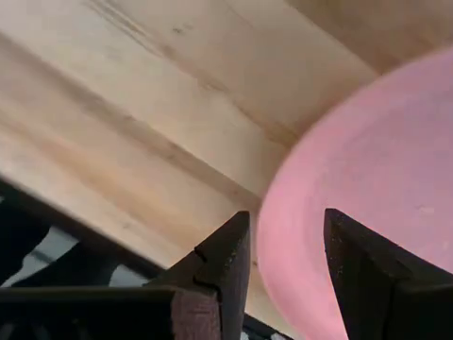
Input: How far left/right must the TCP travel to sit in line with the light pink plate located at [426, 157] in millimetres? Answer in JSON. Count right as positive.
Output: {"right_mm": 67}
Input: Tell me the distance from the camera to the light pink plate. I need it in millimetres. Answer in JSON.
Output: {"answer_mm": 142}
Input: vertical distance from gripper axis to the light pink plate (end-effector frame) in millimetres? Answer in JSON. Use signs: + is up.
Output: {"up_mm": 12}
